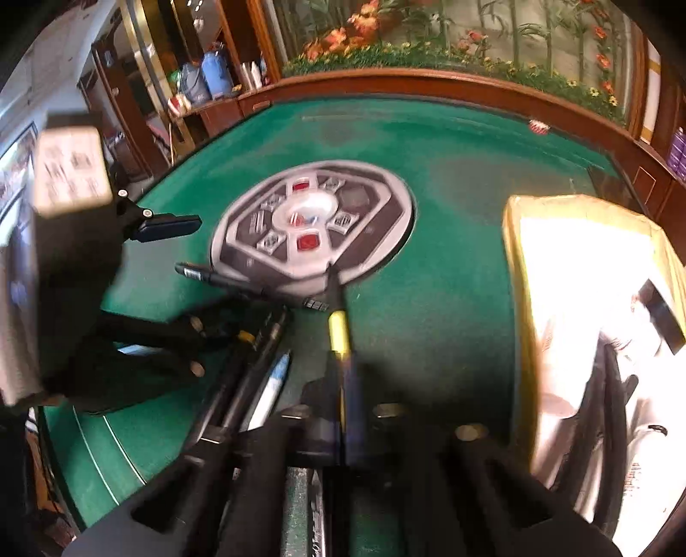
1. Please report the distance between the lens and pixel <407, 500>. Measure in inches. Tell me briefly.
Depth: 1.7 in.
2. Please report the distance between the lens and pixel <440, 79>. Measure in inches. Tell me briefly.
Depth: 30.3 in.
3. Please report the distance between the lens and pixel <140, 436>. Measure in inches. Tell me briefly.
Depth: 5.0 in.
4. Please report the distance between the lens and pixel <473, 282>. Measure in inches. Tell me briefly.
Depth: 6.4 in.
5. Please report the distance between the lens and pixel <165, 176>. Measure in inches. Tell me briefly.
Depth: 16.3 in.
